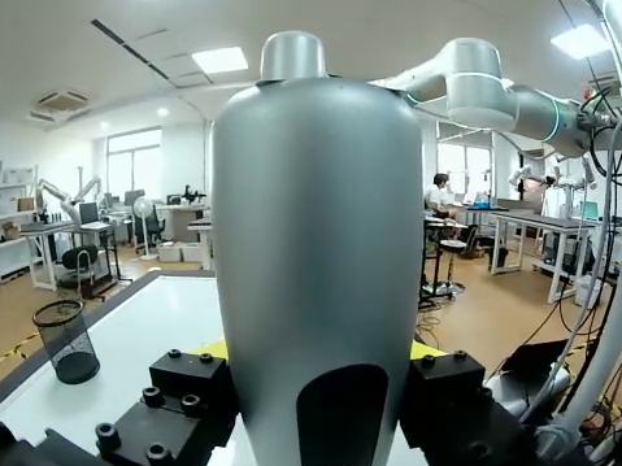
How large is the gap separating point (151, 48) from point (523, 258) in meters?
5.596

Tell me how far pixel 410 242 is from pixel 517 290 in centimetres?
312.2

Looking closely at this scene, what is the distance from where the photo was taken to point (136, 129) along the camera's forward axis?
4.842 metres

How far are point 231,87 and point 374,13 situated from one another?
2.404m

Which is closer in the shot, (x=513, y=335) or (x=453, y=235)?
(x=513, y=335)

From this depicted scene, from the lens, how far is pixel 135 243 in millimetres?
4325

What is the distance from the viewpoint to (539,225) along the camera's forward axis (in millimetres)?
1951

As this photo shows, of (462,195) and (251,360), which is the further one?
(462,195)

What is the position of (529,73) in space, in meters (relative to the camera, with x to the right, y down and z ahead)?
(2.797, -2.104, 2.243)

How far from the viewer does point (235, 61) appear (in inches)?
110.93

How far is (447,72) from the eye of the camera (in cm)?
42.6

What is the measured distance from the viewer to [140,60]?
2271 millimetres

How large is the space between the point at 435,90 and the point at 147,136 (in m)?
6.083

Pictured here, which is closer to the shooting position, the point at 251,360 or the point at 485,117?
the point at 251,360

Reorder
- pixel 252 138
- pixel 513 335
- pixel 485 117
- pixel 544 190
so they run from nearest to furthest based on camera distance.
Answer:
pixel 252 138, pixel 485 117, pixel 513 335, pixel 544 190

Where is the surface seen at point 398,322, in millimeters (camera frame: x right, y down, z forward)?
(23, 23, 67)

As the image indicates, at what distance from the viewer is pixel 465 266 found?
3.187 m

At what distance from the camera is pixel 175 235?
3.963m

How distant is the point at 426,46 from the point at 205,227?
9.499 ft

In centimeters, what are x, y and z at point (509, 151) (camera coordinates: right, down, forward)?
(407.7, -171.8, 440.4)

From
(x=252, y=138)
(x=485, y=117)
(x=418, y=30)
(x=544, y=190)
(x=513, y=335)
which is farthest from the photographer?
(x=544, y=190)

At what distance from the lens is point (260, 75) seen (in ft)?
11.061

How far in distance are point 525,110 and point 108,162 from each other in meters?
6.980
